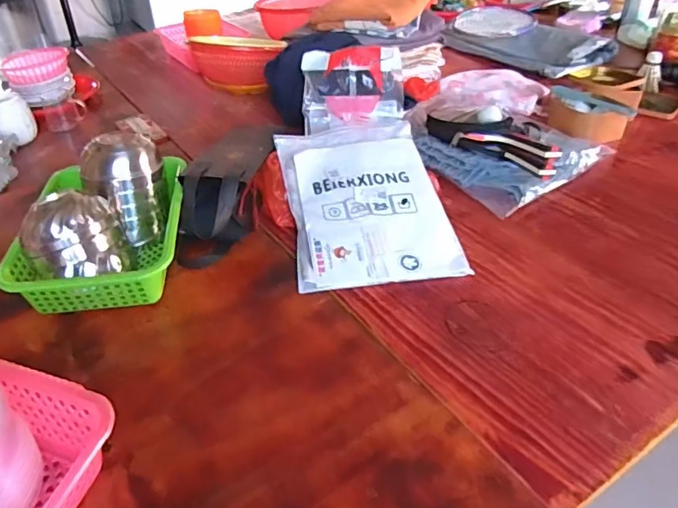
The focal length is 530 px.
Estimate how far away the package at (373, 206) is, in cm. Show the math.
Endpoints: (298, 289), (470, 266)
Real span ≈ 26.2 cm
Span in pixels = √((470 - 298)² + (289 - 266)²) = 174 px
Distance from the camera = focal length · real span / span in pixels = 530 · 26.2 / 174 = 79.8 cm
